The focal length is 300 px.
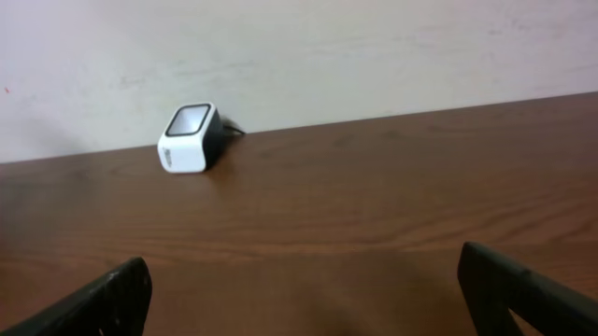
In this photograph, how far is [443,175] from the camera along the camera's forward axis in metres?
0.397

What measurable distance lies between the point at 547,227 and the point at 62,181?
76.6cm

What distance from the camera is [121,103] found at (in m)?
0.628

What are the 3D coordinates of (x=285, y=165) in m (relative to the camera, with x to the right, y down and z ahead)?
(-0.018, -0.002, 0.494)

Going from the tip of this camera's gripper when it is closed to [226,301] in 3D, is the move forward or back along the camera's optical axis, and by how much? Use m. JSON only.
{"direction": "forward", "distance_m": 0.197}

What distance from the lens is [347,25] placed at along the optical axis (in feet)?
1.673

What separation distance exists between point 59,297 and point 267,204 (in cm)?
25.4

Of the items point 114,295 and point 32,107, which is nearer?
point 114,295

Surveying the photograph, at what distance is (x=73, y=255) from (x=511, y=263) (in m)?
0.474

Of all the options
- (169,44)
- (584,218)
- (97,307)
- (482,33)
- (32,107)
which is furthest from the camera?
(32,107)

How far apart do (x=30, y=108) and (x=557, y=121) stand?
1005 mm

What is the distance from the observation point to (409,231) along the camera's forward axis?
1.072 ft

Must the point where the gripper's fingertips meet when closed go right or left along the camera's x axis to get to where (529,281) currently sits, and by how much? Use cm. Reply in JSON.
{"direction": "right", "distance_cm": 5.3}

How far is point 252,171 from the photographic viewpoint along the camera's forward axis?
49.6 cm

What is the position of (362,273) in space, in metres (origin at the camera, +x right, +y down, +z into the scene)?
(0.063, 0.103, 0.292)

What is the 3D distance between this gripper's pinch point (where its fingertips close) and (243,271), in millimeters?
244

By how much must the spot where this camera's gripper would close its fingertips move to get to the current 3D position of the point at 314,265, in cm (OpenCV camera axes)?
(1.9, 6.6, 21.5)

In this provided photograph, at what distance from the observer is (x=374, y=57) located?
1.742ft

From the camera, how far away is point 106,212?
46.4cm

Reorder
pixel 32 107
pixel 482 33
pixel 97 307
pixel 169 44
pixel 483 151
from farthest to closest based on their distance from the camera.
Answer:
pixel 32 107 > pixel 169 44 > pixel 482 33 > pixel 483 151 > pixel 97 307

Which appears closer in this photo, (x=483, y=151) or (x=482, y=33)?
(x=483, y=151)

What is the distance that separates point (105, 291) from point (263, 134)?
1.798 feet

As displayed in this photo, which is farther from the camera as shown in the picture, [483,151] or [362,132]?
[362,132]

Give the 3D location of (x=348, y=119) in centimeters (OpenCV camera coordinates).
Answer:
(10.1, -9.4, 59.4)

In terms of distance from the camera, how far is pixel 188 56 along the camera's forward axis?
564 millimetres

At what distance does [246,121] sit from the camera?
2.037ft

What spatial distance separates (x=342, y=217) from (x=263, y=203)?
114 mm
